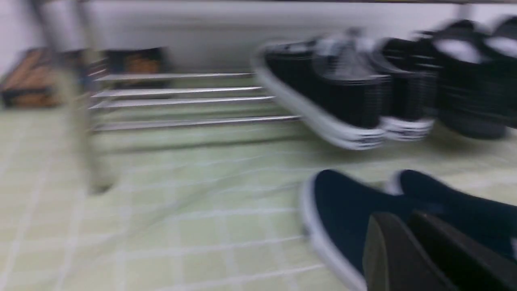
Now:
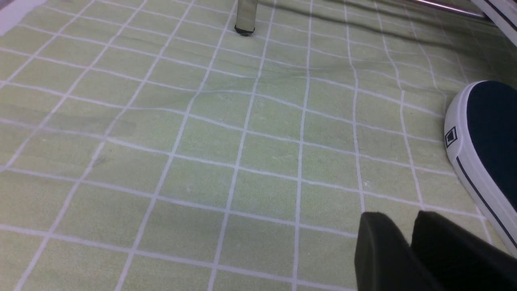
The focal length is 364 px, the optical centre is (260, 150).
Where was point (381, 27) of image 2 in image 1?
[231, 139]
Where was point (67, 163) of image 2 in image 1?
out of view
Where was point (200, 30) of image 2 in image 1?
[56, 203]
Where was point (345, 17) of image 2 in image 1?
[198, 139]
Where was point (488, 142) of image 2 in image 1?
[334, 227]
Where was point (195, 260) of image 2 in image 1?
out of view
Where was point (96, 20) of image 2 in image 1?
out of view
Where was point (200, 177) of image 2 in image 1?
out of view
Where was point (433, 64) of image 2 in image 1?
[281, 160]
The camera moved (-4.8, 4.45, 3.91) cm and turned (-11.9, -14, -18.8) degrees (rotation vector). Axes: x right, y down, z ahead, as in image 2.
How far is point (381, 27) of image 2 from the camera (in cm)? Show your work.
Match in image 1: (231, 139)
Lens distortion: small
Corrected for the turn = (231, 139) rotated by (11.9, 14, 18.8) degrees = (338, 68)
Shift in x = 338 - 381 = -43 px
Pixels from centre = 338 - 260 = 78 px
Depth = (focal length · move right - pixels from centre · move ahead) / shift = (364 · (-4.8) - 78 · 3.91) / (-43) = (-1747.2 - 304.98) / (-43) = -2052.18 / (-43) = 47.7 cm
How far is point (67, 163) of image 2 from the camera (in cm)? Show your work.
Match in image 1: out of view, so can't triangulate
Depth ≈ 25.0 cm
